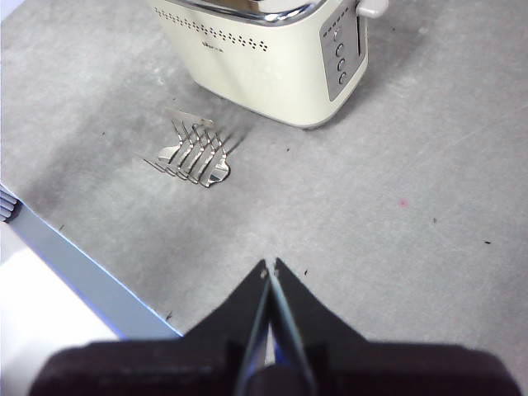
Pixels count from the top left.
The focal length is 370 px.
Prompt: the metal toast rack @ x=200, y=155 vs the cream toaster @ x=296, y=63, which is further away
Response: the metal toast rack

